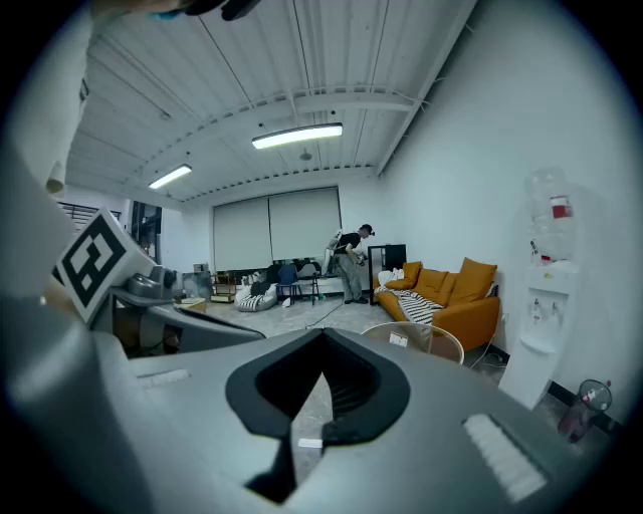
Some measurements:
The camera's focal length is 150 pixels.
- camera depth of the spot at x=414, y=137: 161 cm.
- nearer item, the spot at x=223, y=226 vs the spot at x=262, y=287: The spot at x=262, y=287.
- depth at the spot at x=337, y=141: 218 cm.
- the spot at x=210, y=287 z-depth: 337 cm.
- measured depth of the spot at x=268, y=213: 352 cm.
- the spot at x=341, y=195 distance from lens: 321 cm.
